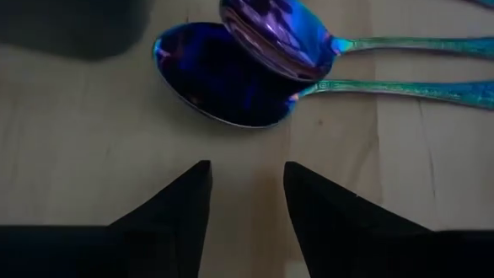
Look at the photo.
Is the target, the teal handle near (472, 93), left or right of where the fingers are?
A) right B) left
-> A
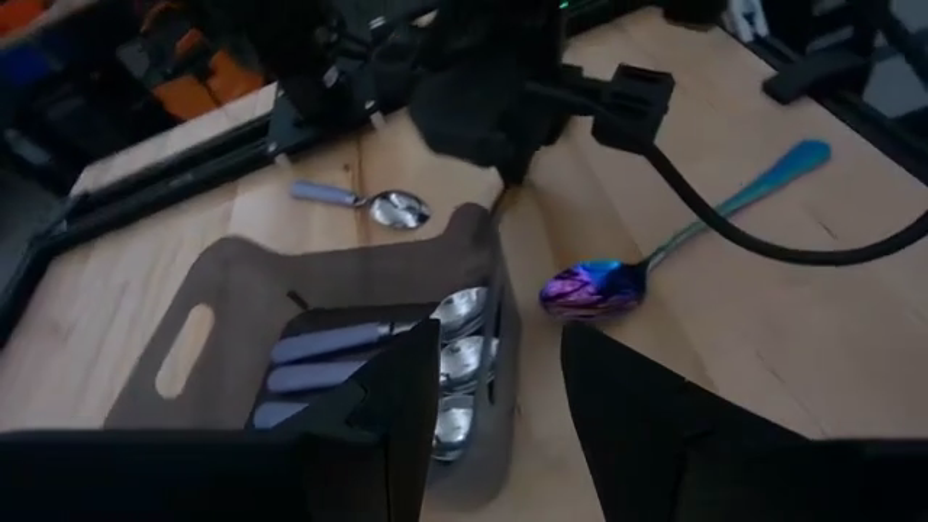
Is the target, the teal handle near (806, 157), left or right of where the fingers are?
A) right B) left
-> A
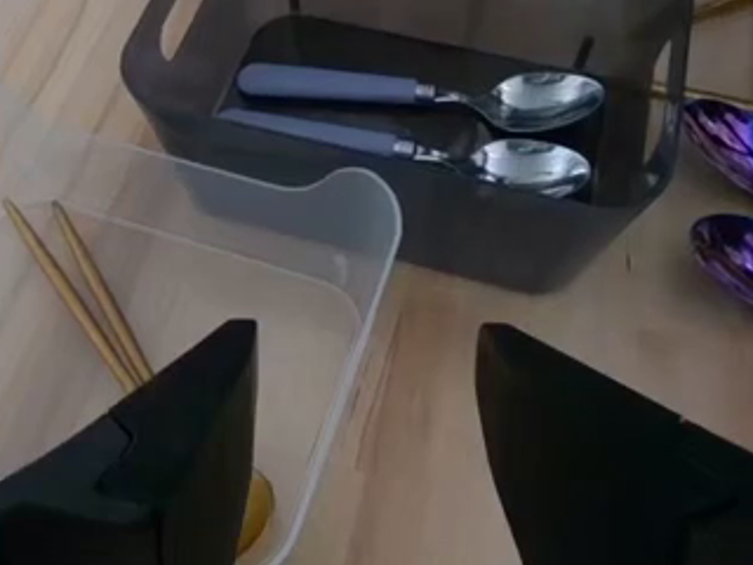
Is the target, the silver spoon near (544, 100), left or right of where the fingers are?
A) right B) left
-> A
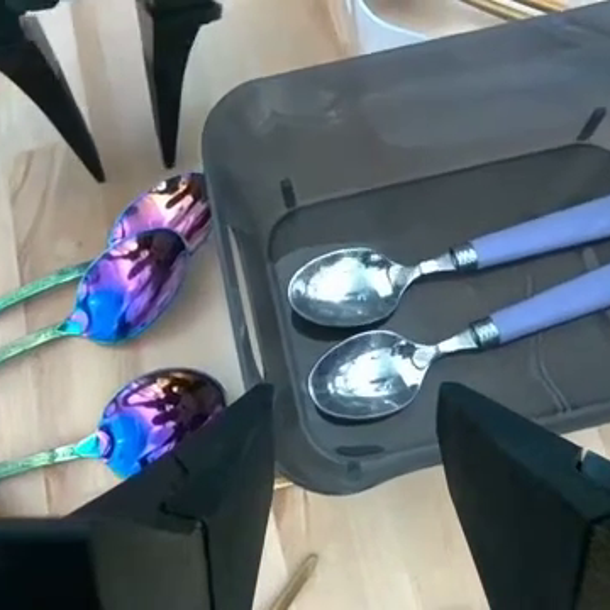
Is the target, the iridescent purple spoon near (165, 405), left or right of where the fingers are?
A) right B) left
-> B
